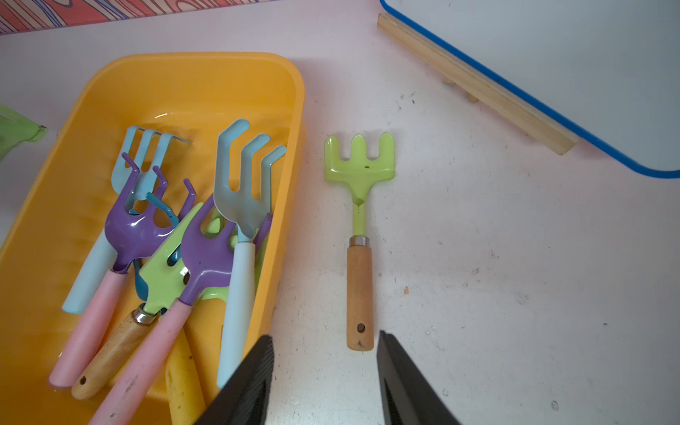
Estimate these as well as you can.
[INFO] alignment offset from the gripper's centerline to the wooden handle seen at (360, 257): Right 0.026 m and down 0.039 m.
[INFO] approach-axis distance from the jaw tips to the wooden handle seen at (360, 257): 0.108 m.
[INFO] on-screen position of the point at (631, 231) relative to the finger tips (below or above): Above.
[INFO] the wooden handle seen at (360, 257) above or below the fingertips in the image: Above.
